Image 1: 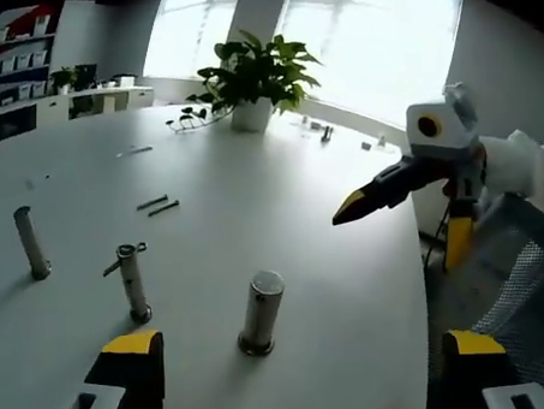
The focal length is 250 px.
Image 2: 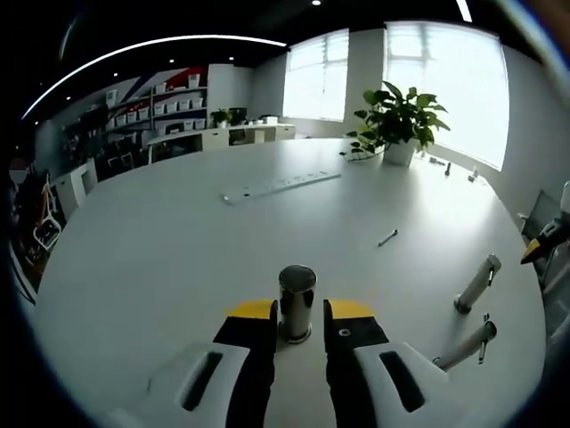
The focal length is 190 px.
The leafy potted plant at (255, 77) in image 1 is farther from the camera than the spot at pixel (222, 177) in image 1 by 12.2 inches.
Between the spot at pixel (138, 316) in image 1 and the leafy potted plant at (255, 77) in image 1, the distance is 30.1 inches.
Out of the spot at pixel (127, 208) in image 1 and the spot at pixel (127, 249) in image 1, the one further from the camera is the spot at pixel (127, 208) in image 1.
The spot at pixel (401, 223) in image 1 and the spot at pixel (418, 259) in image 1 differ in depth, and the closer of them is the spot at pixel (418, 259) in image 1.
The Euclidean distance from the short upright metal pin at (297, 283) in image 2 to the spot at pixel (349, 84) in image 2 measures 123.8 inches.
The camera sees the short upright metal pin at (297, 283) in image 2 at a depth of 3.5 inches.
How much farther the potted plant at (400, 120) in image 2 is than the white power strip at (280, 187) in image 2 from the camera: 7.9 inches.
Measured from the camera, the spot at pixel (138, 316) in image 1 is 6.1 inches away.
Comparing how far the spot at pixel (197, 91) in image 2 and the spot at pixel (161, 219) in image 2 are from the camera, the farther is the spot at pixel (197, 91) in image 2.
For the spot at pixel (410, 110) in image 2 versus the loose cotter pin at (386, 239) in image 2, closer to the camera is the loose cotter pin at (386, 239) in image 2.
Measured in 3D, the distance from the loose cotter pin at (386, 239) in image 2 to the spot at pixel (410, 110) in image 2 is 25.9 inches.
